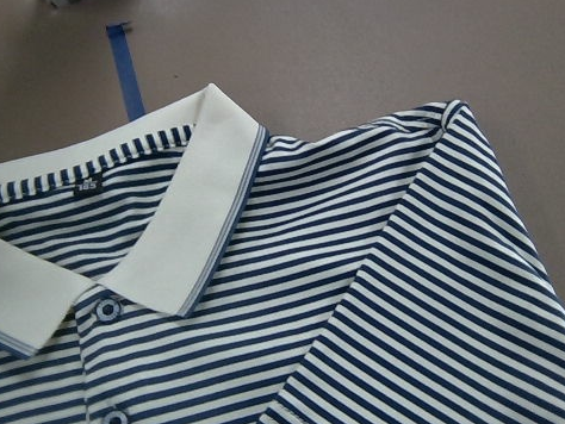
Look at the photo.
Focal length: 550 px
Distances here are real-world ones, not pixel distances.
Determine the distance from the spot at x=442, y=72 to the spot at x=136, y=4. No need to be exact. Around 20 cm.
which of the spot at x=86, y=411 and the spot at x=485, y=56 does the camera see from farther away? My answer is the spot at x=485, y=56.
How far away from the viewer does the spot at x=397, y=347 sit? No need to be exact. The camera is 24 cm from the spot at x=397, y=347.
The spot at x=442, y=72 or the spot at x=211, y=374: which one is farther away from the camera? The spot at x=442, y=72 lies farther out.
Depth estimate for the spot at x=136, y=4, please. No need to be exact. Maybe 35 cm.
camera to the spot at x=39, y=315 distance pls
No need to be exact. It's about 25 cm away.
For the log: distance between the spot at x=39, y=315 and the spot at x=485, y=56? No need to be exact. Close to 28 cm.
